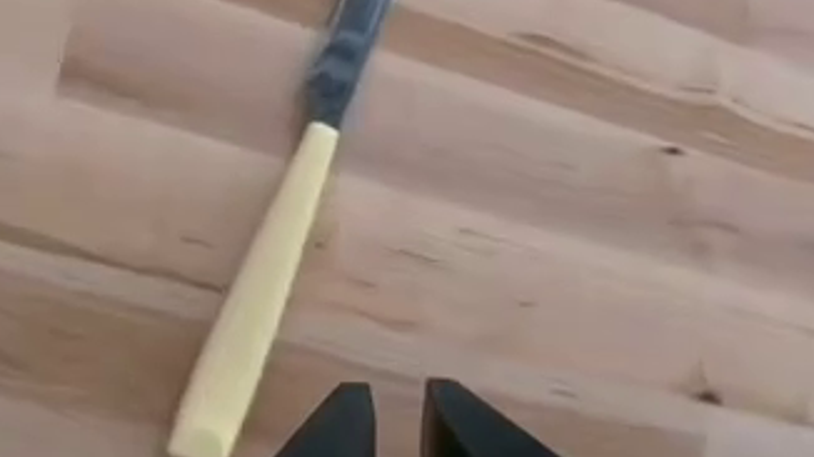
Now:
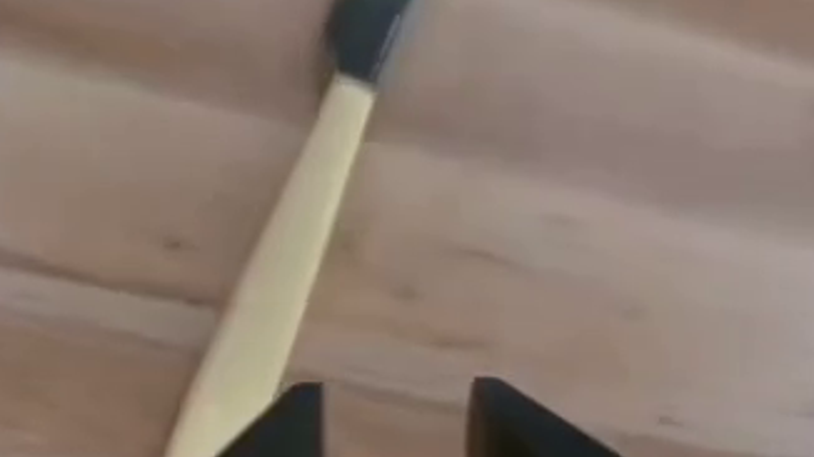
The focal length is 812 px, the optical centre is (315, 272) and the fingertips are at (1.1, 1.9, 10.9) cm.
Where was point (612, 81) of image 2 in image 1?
[503, 135]
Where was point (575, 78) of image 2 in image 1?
[476, 132]
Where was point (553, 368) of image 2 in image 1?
[471, 345]
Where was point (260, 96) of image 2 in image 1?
[253, 136]
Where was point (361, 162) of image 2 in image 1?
[328, 186]
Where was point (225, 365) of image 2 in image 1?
[227, 339]
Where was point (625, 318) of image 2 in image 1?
[523, 307]
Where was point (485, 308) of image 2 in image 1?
[419, 296]
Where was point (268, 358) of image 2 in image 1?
[260, 334]
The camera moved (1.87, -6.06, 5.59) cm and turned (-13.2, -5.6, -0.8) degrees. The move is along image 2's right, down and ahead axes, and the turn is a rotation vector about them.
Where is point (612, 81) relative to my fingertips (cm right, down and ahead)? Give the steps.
Same point in image 1: (503, 135)
Lens distortion: small
Without the rotation = (503, 135) rotated by (13.2, 5.6, 0.8) degrees = (609, -73)
Disparity in y = -73 - 81 = -154 px
Pixels from centre = -73 - 272 = -345 px
Depth = (focal length * move down - pixels from centre * move ahead) / disparity = (812 * (-6.06) - (-345) * 5.59) / (-154) = (-4920.72 - (-1928.55)) / (-154) = -2992.17 / (-154) = 19.4 cm
Right of the camera = (x - centre x) * depth / focal length = (612 - 315) * 19.4 / 812 = 7.1 cm
Down from the camera = (y - centre y) * depth / focal length = (81 - 272) * 19.4 / 812 = -4.6 cm
From the fingertips = (right, down, depth) - fingertips = (7.1, -4.6, 19.4) - (1.1, 1.9, 10.9) = (6.0, -6.5, 8.5) cm
If I closed now, would that point be between the fingertips? no
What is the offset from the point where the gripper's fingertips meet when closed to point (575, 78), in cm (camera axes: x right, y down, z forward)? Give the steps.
Same point in image 1: (476, 132)
Lens distortion: small
Without the rotation = (476, 132) rotated by (13.2, 5.6, 0.8) degrees = (579, -76)
Disparity in y = -76 - 78 = -154 px
Pixels from centre = -76 - 272 = -348 px
Depth = (focal length * move down - pixels from centre * move ahead) / disparity = (812 * (-6.06) - (-348) * 5.59) / (-154) = (-4920.72 - (-1945.32)) / (-154) = -2975.4 / (-154) = 19.3 cm
Right of the camera = (x - centre x) * depth / focal length = (575 - 315) * 19.3 / 812 = 6.2 cm
Down from the camera = (y - centre y) * depth / focal length = (78 - 272) * 19.3 / 812 = -4.6 cm
From the fingertips = (right, down, depth) - fingertips = (6.2, -4.6, 19.3) - (1.1, 1.9, 10.9) = (5.1, -6.5, 8.4) cm
If I closed now, would that point be between the fingertips? no
